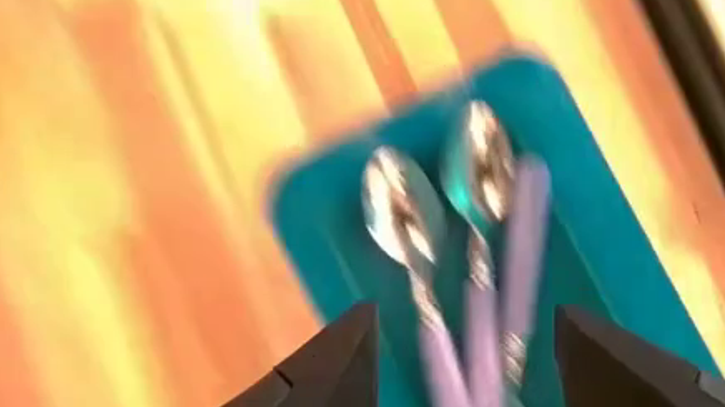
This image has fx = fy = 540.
Is the pale purple handle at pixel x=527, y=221 closer to the image's right edge than to its left edge?
Yes.
For the longest reach from an image edge to the pale purple handle, should the arm enter from the left or right edge?
Left.
For a grab at the centre of this view, which way should the robot correct to get the teal bin at pixel x=606, y=274, right or left?
Right.
